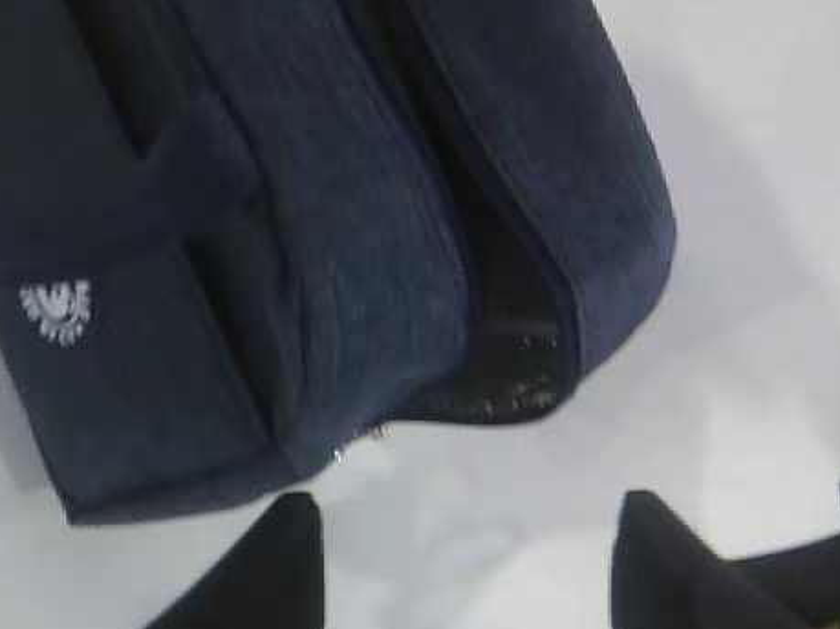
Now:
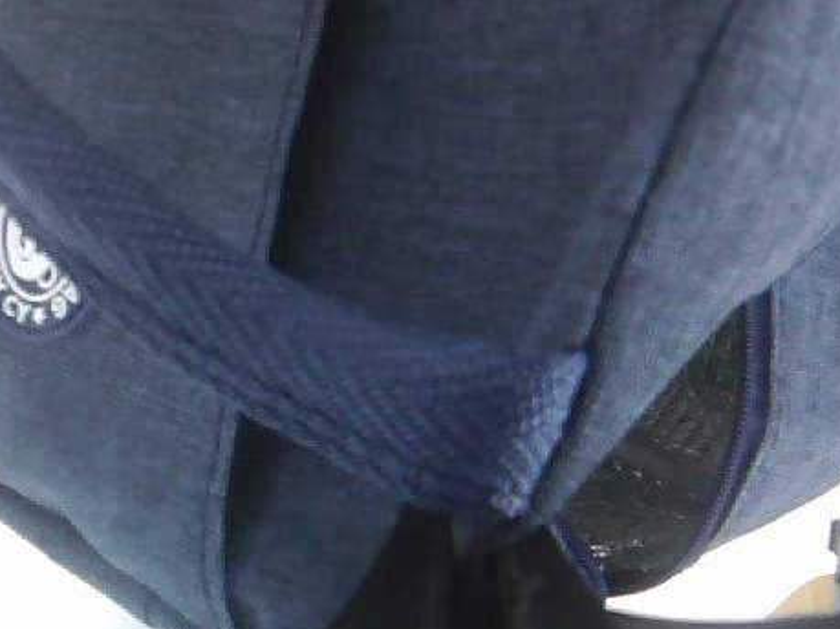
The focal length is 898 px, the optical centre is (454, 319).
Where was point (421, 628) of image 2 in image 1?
on the gripper
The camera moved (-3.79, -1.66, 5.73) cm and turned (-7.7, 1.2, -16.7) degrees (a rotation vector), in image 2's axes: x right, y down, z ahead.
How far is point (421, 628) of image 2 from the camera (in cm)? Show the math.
Same point in image 1: it moves with the camera, so can't triangulate
Depth by eye ≈ 8.4 cm
